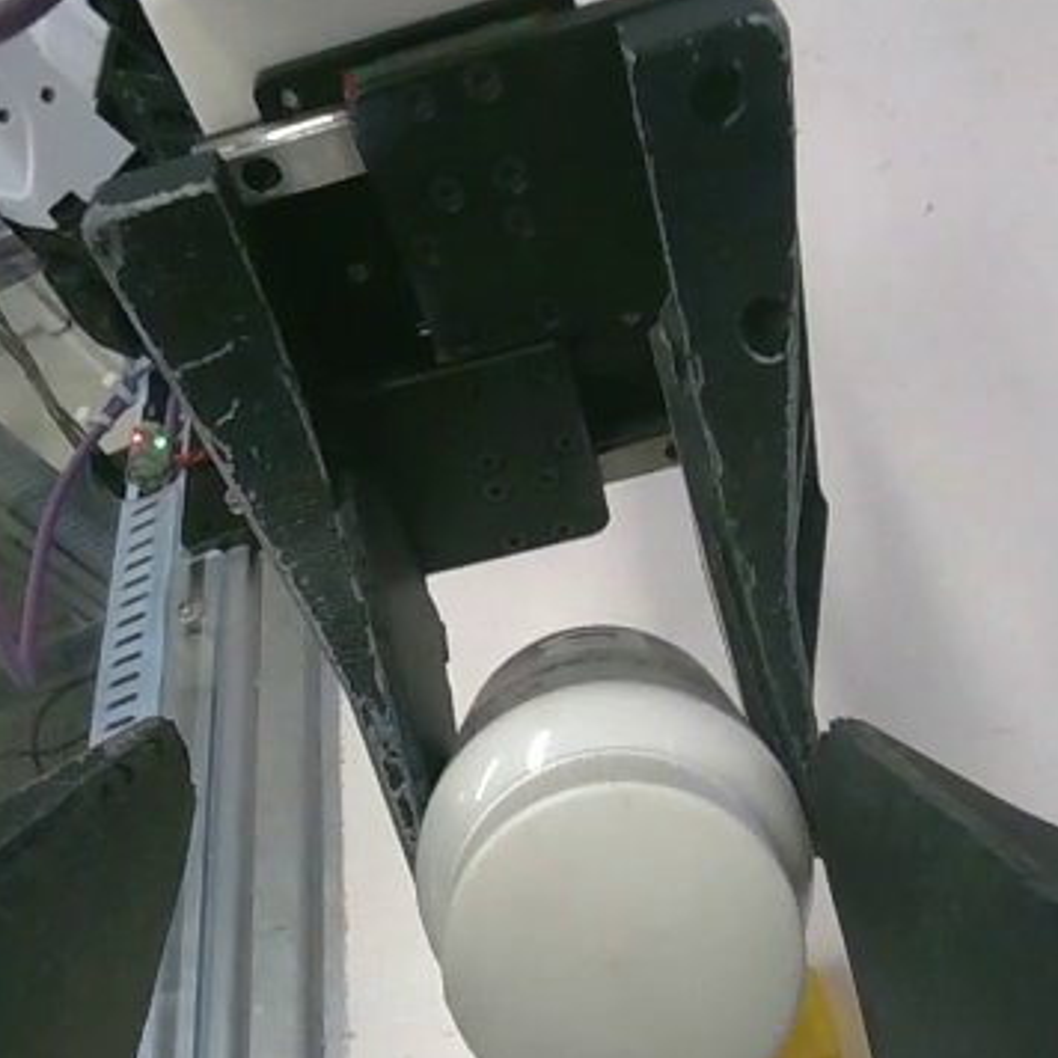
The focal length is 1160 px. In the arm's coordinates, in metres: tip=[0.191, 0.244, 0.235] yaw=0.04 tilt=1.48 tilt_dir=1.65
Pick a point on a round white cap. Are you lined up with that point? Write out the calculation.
Round white cap: pixel (619, 952)
Going straight down, the gripper lands at: (504, 742)
Offset right in the picture ≈ 0.017 m
Offset up in the picture ≈ -0.031 m
Picture right, in the arm's axes = (cos(yaw), sin(yaw)) = (cos(0.04), sin(0.04)) = (0.999, 0.040)
Picture up, in the arm's axes = (-sin(yaw), cos(yaw)) = (-0.040, 0.999)
Move = offset right × picture right + offset up × picture up = 0.017 × (0.999, 0.040) + (-0.031) × (-0.040, 0.999) = (0.018, -0.030) m
New position = tip + move = (0.191, 0.244) + (0.018, -0.030) = (0.209, 0.214) m
Length of the move = √(0.018² + (-0.030)²) = 0.035 m
Lined up (within 0.02 m)? 0.035 ≥ 0.02, so no
